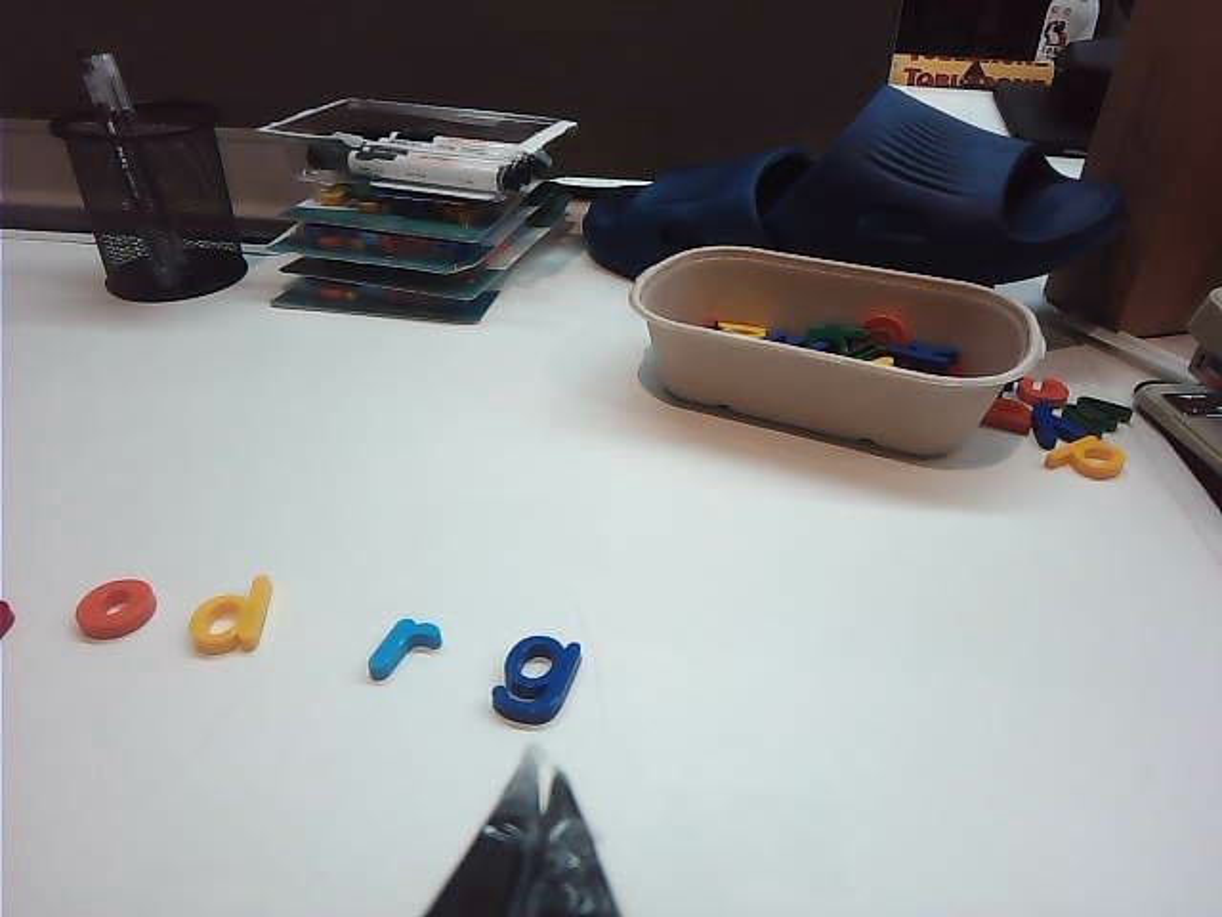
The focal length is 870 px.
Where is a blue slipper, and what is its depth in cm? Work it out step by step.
Location: (923, 191)
Edge pixels: (659, 178), (1117, 190)
Apparent span = √((1117 - 659)² + (190 - 178)²) = 458 px
Actual span ≈ 26.6 cm
Depth = focal length × actual span / apparent span = 870 × 26.6 / 458 = 50.5 cm
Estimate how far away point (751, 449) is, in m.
0.40
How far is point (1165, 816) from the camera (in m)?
0.25
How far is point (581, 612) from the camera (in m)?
0.31
